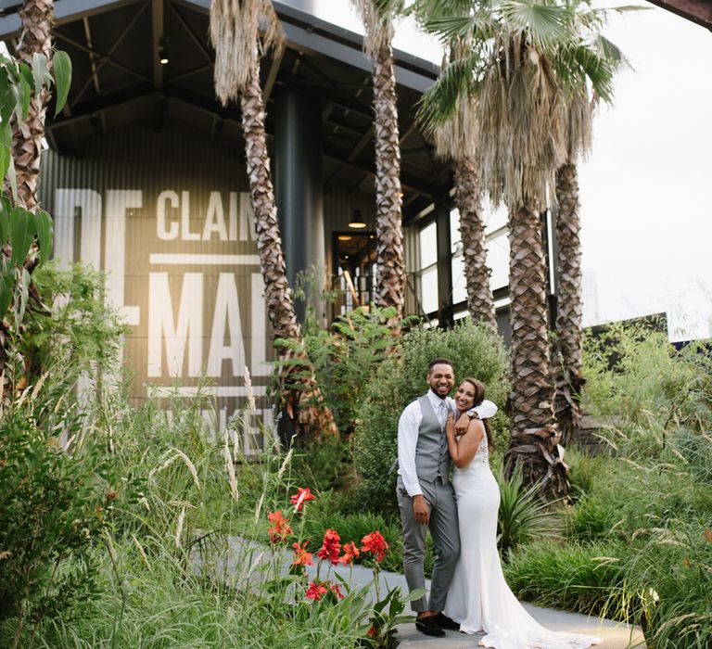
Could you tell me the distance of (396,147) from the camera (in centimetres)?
1272

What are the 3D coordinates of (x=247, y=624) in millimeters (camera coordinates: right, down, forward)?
(-518, 1425, 3850)

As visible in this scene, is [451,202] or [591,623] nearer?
[591,623]

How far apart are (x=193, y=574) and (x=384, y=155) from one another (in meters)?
9.33

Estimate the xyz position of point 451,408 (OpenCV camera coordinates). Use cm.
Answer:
(66, 58, 557)

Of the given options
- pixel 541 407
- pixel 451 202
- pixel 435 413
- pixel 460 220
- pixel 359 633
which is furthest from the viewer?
pixel 451 202

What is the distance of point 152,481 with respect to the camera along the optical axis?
4594 mm

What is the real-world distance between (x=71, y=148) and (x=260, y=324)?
7.17 m

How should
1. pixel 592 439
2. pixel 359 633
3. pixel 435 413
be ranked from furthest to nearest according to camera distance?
pixel 592 439 → pixel 435 413 → pixel 359 633

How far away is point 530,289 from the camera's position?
887 cm

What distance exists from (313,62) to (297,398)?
375 inches

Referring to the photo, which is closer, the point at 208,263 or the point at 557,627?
the point at 557,627

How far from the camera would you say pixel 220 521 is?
4.19 m

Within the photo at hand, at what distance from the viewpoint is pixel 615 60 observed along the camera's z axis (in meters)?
10.4

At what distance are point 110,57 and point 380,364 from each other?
1234 centimetres

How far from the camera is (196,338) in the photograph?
21953 mm

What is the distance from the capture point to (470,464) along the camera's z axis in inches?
213

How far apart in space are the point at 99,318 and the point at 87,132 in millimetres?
10564

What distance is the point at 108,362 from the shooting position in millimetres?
11609

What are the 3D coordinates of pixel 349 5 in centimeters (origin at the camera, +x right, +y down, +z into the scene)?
(-10, -539, 1367)

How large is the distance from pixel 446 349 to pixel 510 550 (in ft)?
11.4

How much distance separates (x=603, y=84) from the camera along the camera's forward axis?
9.31 metres

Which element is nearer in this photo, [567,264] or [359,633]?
[359,633]
